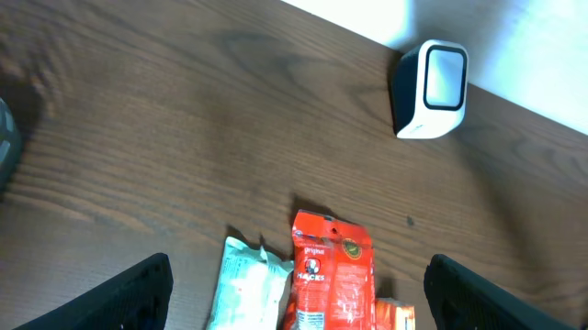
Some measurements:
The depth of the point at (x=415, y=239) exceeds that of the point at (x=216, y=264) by 0.093 m.
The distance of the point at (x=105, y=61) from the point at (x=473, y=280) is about 0.398 m.
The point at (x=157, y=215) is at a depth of 0.322 m.
